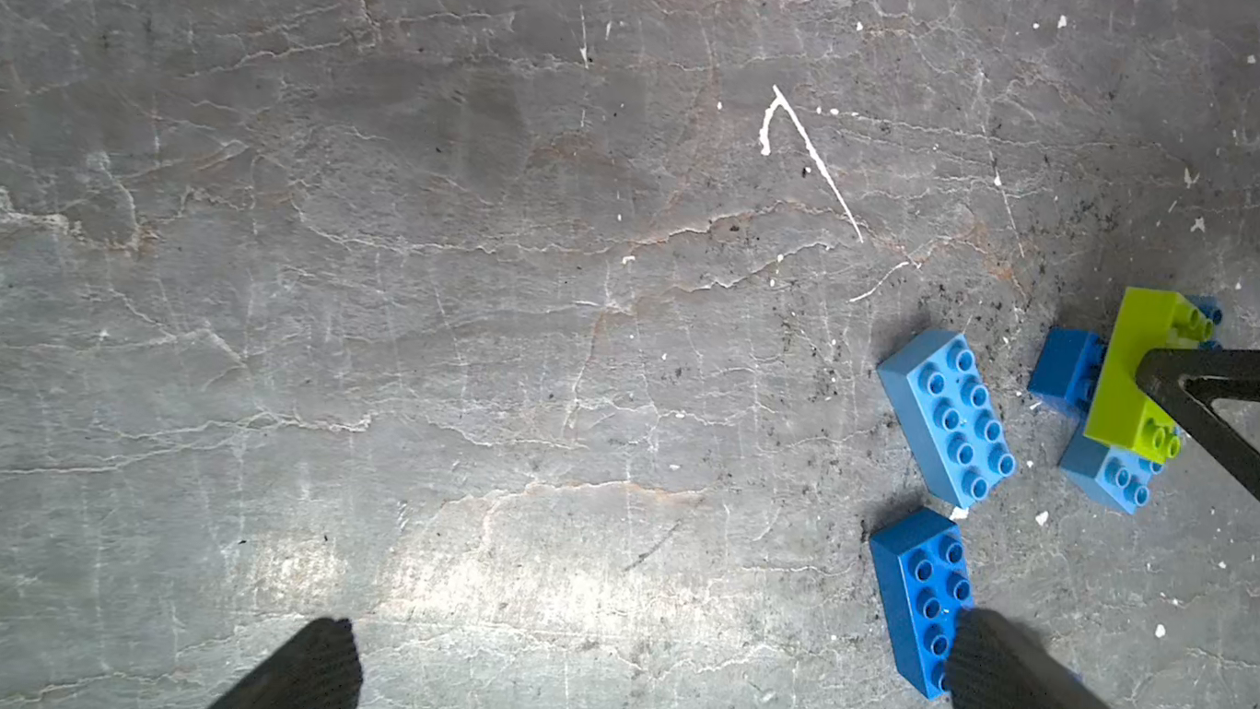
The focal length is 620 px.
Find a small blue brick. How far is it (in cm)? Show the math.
Pixel: (939, 397)
Endpoints: (914, 338), (983, 498)
Apparent size = √((983 - 914)² + (498 - 338)²) = 174 px
Physical size ≈ 6.9 cm
Distance from the camera = focal length × physical size / apparent size = 620 × 6.9 / 174 = 24.6 cm
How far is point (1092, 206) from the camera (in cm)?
29.7
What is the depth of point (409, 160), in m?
0.201
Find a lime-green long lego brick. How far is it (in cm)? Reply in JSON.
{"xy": [1160, 321], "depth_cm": 25.0}
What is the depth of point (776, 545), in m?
0.252
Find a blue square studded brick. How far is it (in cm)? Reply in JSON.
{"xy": [1105, 471], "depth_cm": 28.5}
